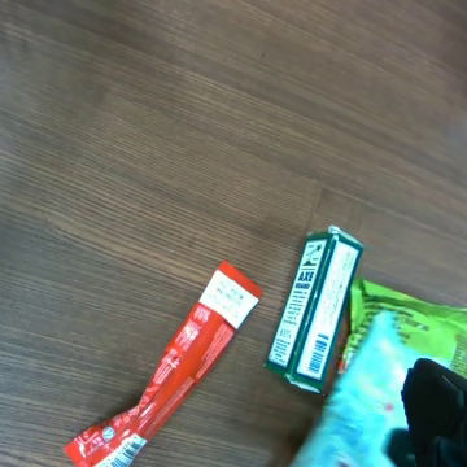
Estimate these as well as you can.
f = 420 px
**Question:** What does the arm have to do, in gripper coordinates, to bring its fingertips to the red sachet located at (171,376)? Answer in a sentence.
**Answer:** Move the gripper 1.5 cm left, 11.0 cm down and 11.3 cm forward.

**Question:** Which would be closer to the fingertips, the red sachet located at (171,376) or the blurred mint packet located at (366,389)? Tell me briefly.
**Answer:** Looks like the red sachet.

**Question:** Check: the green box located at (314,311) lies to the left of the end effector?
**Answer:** No

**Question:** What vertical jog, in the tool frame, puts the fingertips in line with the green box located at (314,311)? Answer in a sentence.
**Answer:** The up/down move of the end effector in its own frame that lines it up with the green box located at (314,311) is 8.1 cm down.

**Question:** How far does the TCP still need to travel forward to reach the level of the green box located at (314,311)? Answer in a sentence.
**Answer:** It's 13.6 cm.

